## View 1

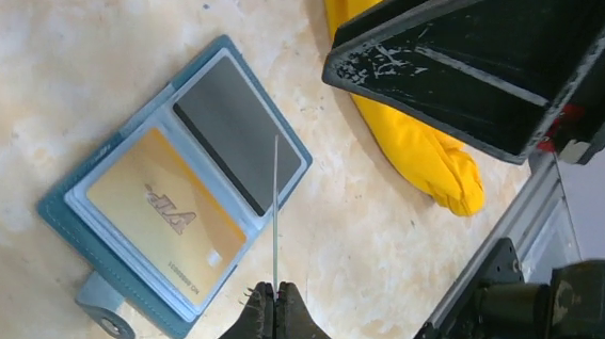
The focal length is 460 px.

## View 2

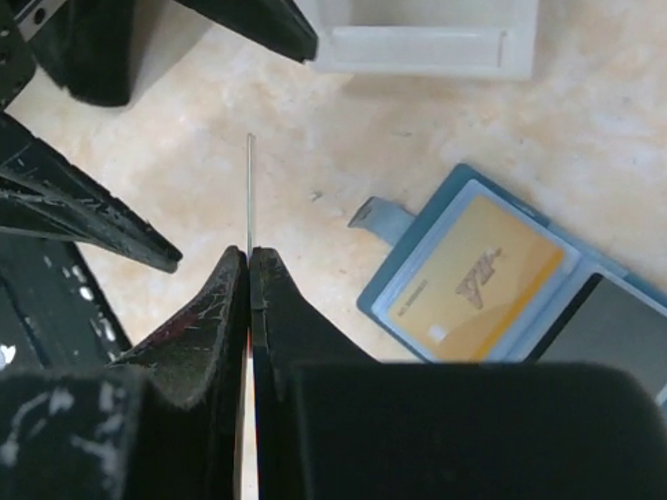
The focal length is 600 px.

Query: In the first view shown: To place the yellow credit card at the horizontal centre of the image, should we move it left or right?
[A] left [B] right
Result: [B]
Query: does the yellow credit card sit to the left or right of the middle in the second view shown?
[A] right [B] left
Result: [A]
